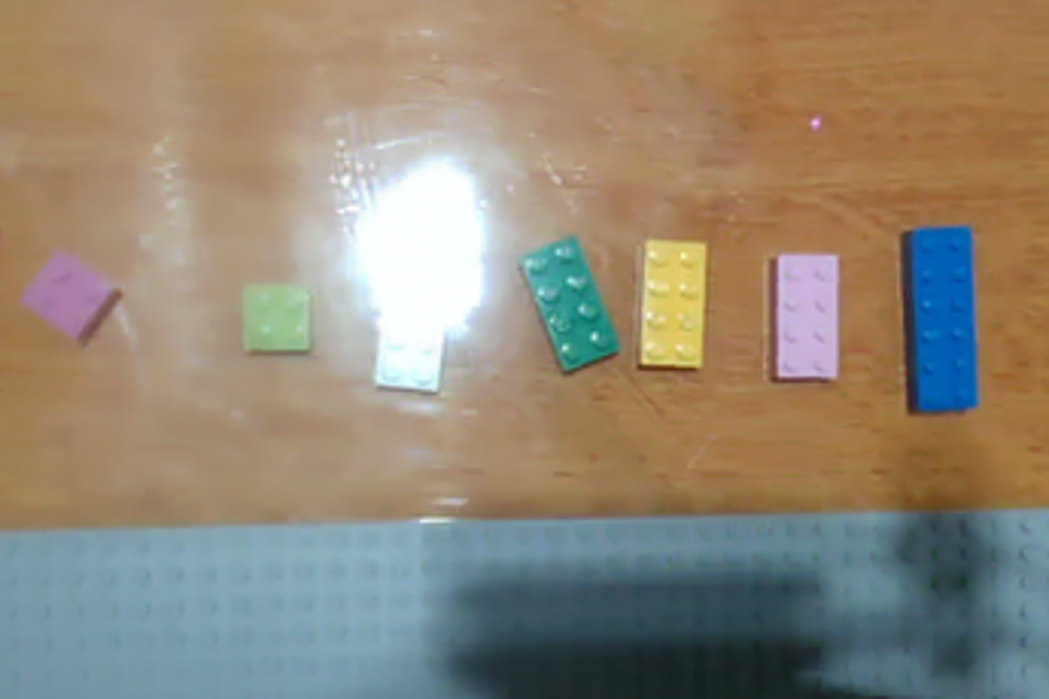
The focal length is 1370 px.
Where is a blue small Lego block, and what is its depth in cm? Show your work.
Position in the image: (938, 296)
Edge pixels: (937, 228), (944, 410)
Span in pixels = √((944 − 937)² + (410 − 228)²) = 182 px
Actual span ≈ 4.8 cm
Distance = focal length × actual span / span in pixels = 1370 × 4.8 / 182 = 36.1 cm
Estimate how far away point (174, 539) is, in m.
0.345
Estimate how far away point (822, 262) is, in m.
0.353
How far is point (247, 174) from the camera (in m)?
0.349
